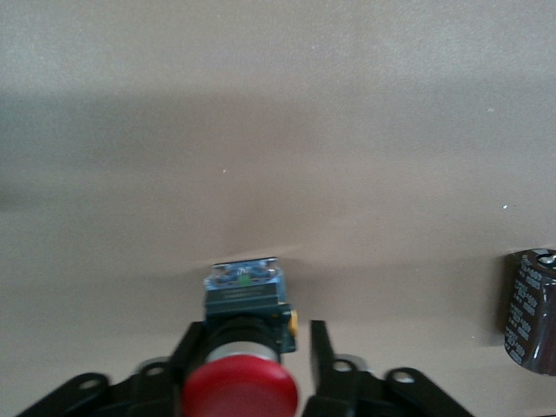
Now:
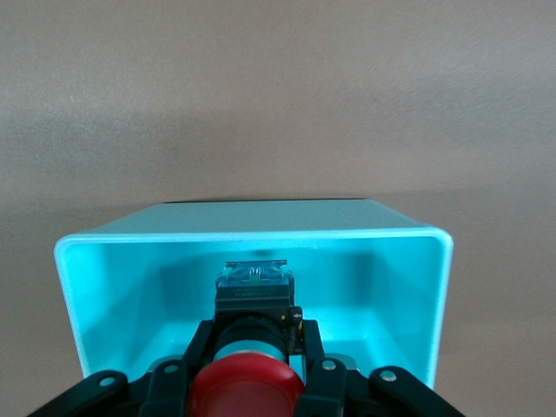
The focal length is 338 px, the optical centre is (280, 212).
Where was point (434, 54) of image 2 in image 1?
out of view
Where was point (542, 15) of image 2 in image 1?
out of view
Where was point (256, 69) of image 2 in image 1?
out of view
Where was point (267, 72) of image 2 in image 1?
out of view
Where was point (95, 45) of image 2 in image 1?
out of view
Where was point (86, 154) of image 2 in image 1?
out of view
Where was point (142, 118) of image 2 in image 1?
out of view
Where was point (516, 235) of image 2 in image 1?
[37, 14]
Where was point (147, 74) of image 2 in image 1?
out of view
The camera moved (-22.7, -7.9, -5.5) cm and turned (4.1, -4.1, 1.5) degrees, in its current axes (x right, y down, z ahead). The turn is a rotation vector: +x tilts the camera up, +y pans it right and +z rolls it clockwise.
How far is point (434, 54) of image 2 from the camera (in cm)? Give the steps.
In image 1: out of view, so can't triangulate
Estimated depth ≈ 17.0 cm
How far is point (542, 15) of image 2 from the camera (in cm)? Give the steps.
In image 1: out of view, so can't triangulate
Estimated depth ≈ 16.6 cm
